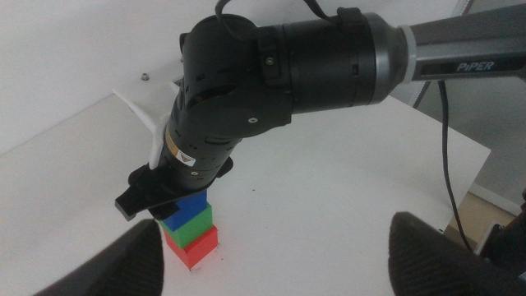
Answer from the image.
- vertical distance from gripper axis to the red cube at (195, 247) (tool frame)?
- 219mm down
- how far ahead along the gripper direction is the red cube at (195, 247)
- 291mm
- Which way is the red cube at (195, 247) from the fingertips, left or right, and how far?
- 90mm to the left
